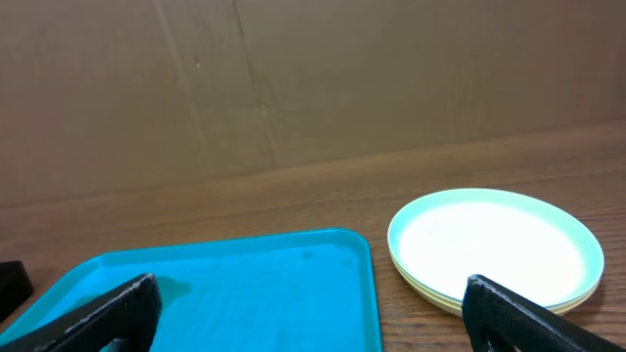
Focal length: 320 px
How far left/right must the TCP travel to sit in line with the top plate at 468,231?
A. 17.9 cm to the left B. 17.9 cm to the right
B
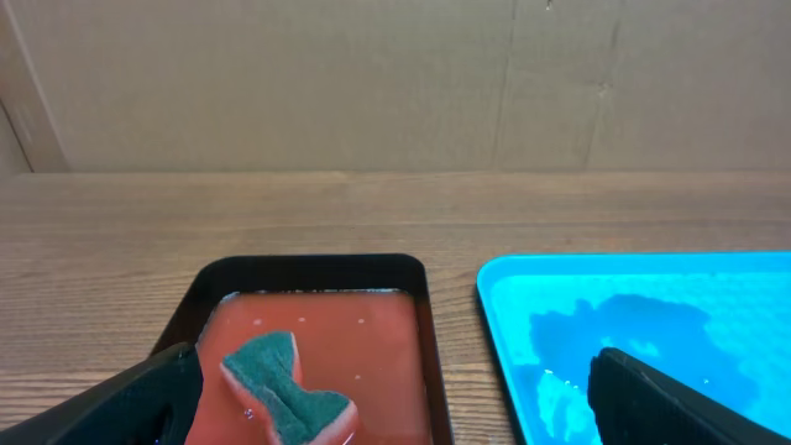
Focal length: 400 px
How far left/right must the TCP travel to sit in line with the sponge at 305,418?
A. 5.1 cm to the left B. 5.1 cm to the right
A
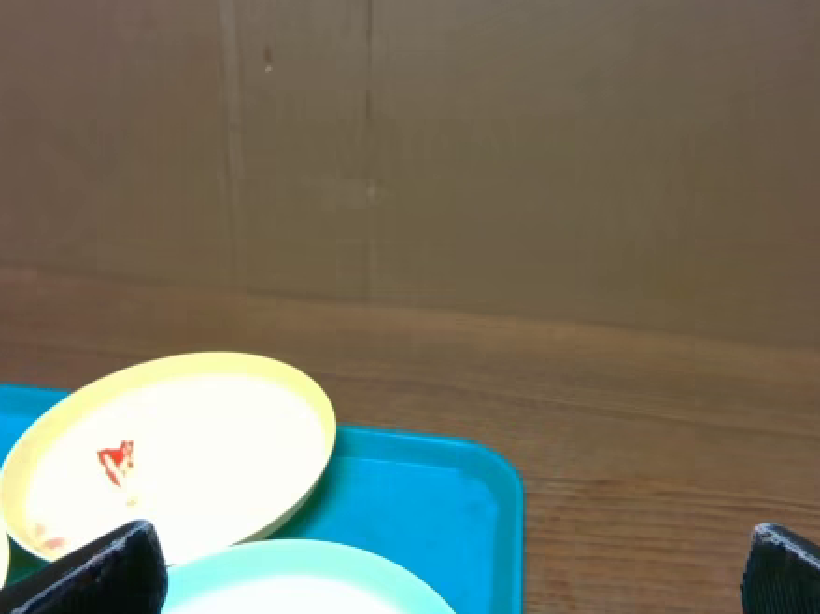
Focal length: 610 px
How far left/right must the TCP travel to sit in line with the top plate at 187,445?
A. 17.3 cm to the right B. 17.3 cm to the left
B
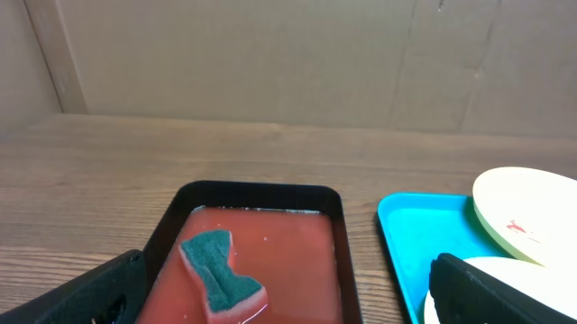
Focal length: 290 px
How far left/right must the TCP travel to sit in line with the sponge at 235,300?
A. 4.2 cm to the left B. 4.2 cm to the right
A
